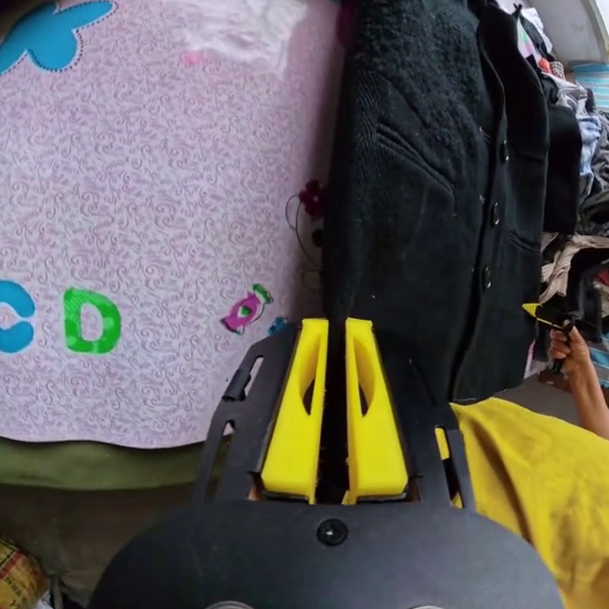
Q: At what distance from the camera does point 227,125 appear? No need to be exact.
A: 16 cm
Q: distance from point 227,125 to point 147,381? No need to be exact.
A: 17 cm
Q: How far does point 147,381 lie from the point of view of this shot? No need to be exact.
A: 15 cm
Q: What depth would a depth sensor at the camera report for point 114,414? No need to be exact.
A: 14 cm
